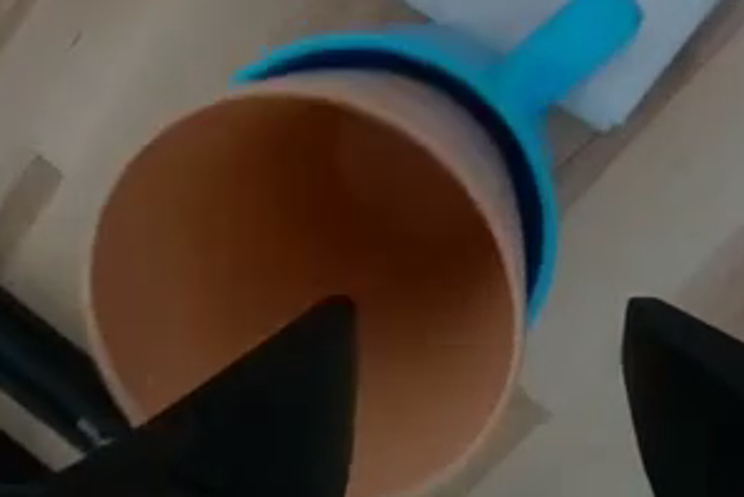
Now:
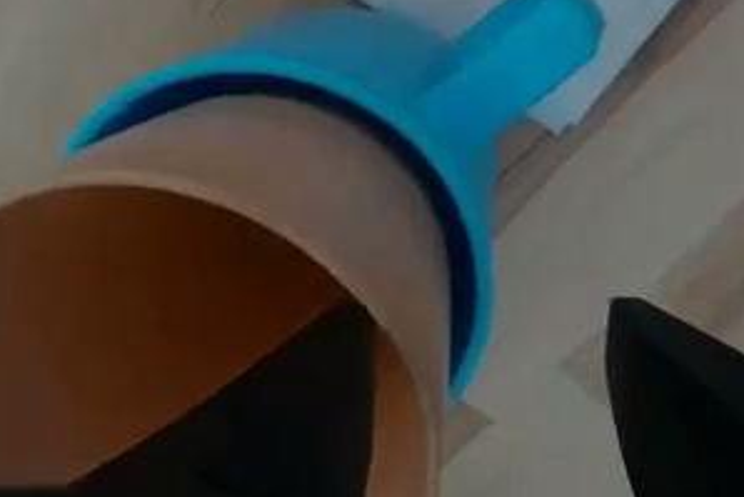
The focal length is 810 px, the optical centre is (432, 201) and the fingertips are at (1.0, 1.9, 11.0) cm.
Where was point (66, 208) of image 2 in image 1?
[198, 156]
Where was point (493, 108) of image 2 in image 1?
[554, 82]
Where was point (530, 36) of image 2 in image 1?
[584, 19]
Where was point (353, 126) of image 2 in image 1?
[440, 93]
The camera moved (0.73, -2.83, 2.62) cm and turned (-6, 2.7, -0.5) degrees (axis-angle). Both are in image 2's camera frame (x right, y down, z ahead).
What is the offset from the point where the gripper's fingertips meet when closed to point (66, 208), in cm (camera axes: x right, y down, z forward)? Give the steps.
Match in image 1: (198, 156)
Lens distortion: small
Corrected for the turn = (198, 156) rotated by (6, -2.7, 0.5) degrees = (154, 66)
Disparity in y = 66 − 208 = -142 px
Pixels from centre = 66 − 201 = -135 px
Depth = (focal length × move down − pixels from centre × move ahead) ÷ disparity = (810 × (-2.83) − (-135) × 2.62) ÷ (-142) = (-2292.3 − (-353.7)) ÷ (-142) = -1938.6 ÷ (-142) = 13.7 cm
Right of the camera = (x − centre x) × depth ÷ focal length = (66 − 432) × 13.7 ÷ 810 = -6.2 cm
Down from the camera = (y − centre y) × depth ÷ focal length = (208 − 201) × 13.7 ÷ 810 = 0.1 cm
From the fingertips = (right, down, depth) − fingertips = (-6.2, 0.1, 13.7) − (1.0, 1.9, 11.0) = (-7.2, -1.8, 2.7) cm
Between the fingers? no
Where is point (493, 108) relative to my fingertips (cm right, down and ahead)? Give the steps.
Match in image 1: (554, 82)
Lens distortion: small
Corrected for the turn = (554, 82) rotated by (6, -2.7, 0.5) degrees = (519, -4)
Disparity in y = -4 − 108 = -112 px
Pixels from centre = -4 − 201 = -205 px
Depth = (focal length × move down − pixels from centre × move ahead) ÷ disparity = (810 × (-2.83) − (-205) × 2.62) ÷ (-112) = (-2292.3 − (-537.1)) ÷ (-112) = -1755.2 ÷ (-112) = 15.7 cm
Right of the camera = (x − centre x) × depth ÷ focal length = (493 − 432) × 15.7 ÷ 810 = 1.2 cm
Down from the camera = (y − centre y) × depth ÷ focal length = (108 − 201) × 15.7 ÷ 810 = -1.8 cm
From the fingertips = (right, down, depth) − fingertips = (1.2, -1.8, 15.7) − (1.0, 1.9, 11.0) = (0.2, -3.7, 4.7) cm
Between the fingers? no
